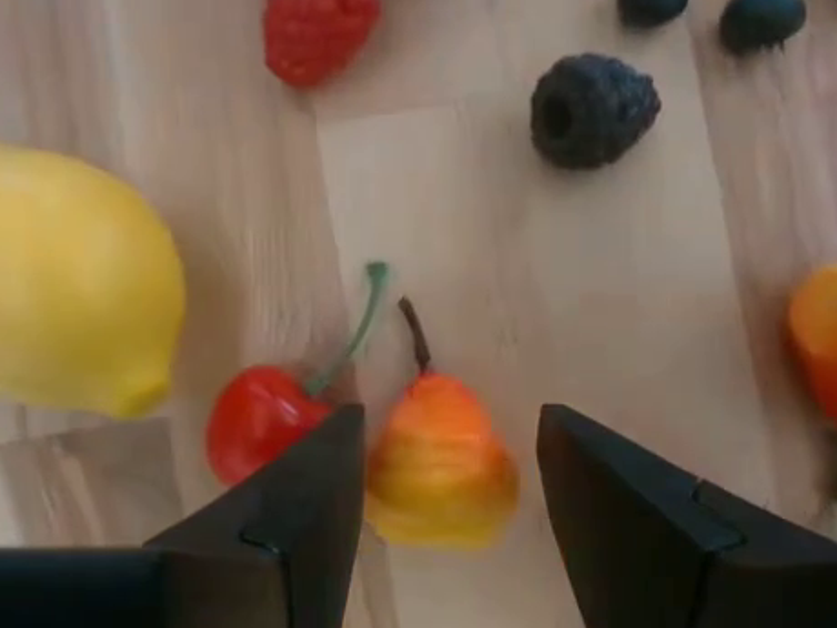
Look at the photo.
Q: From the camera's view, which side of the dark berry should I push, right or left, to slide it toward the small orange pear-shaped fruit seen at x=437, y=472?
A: right
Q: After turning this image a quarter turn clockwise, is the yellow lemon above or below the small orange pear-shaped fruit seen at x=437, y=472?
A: above
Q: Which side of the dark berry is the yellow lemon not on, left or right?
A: right
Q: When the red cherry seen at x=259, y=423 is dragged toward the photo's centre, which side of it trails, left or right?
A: left
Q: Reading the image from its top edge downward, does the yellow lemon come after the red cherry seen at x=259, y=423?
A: no
